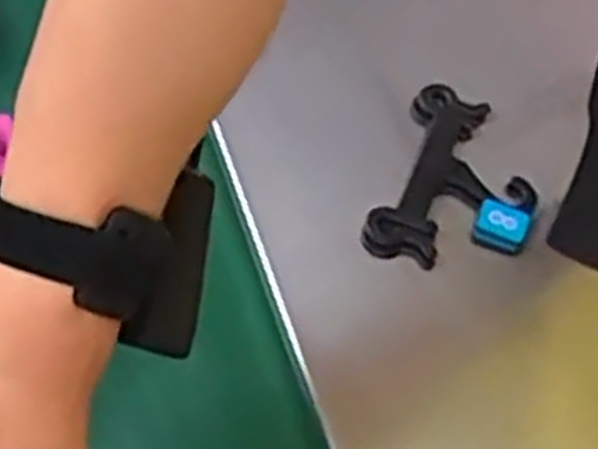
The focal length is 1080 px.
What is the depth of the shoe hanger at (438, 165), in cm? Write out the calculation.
Edges: (488, 104), (423, 269)
Actual size ≈ 8.8 cm
Size in the image = √((488 - 423)² + (269 - 104)²) = 177 px
Depth = focal length × actual size / size in the image = 1080 × 8.8 / 177 = 53.7 cm
